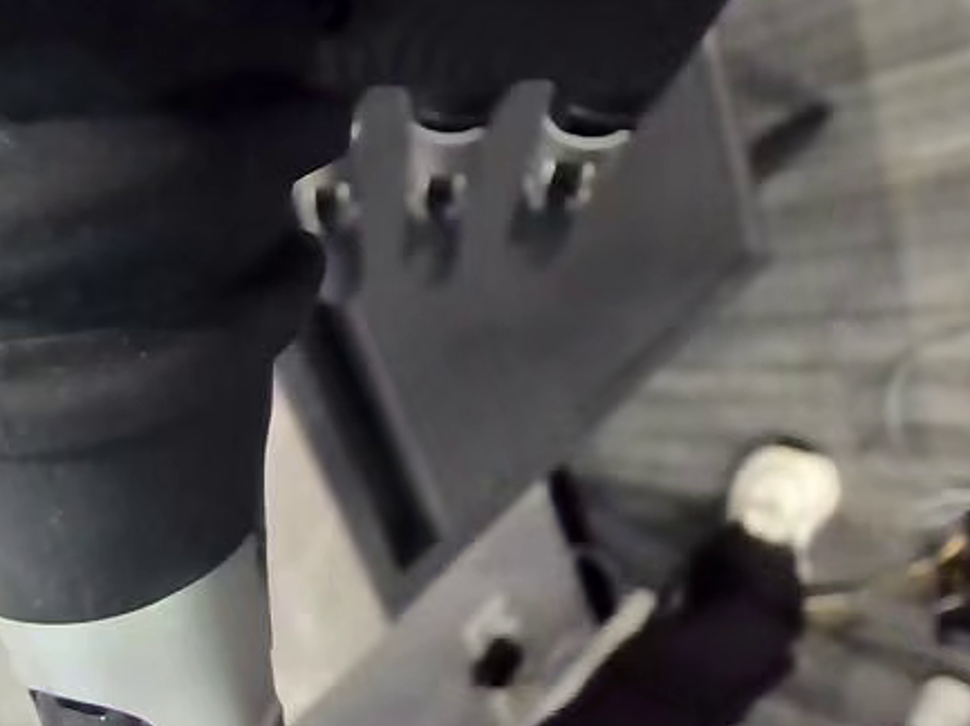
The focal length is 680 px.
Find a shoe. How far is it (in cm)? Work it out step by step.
Pixel: (785, 489)
Endpoints: (761, 539), (804, 450)
Size in pixels = √((804 - 761)² + (539 - 450)²) = 99 px
Real size ≈ 10.9 cm
Depth = focal length · real size / size in pixels = 680 · 10.9 / 99 = 74.9 cm
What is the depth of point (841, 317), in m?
0.66
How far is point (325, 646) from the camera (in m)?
0.27
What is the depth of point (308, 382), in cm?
26.2
